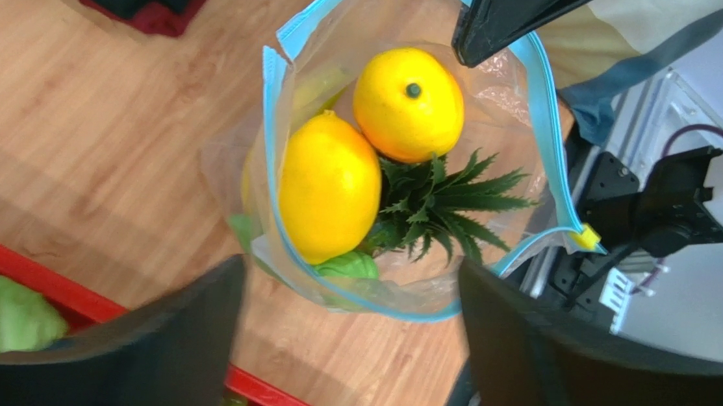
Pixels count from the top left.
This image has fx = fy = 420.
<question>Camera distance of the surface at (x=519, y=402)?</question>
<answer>3.6 in</answer>
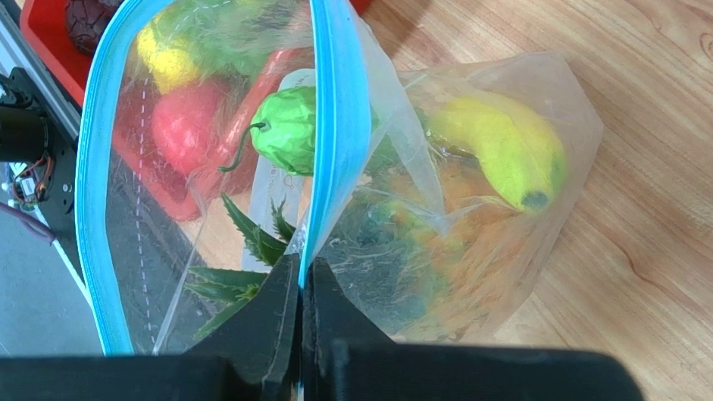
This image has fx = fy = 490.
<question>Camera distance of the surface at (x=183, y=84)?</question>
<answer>7.5 in</answer>
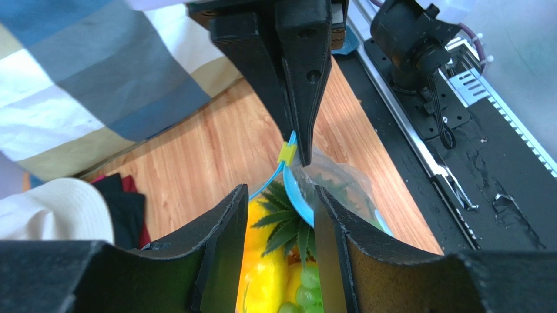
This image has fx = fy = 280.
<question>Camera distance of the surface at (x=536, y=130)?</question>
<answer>14.3 in</answer>
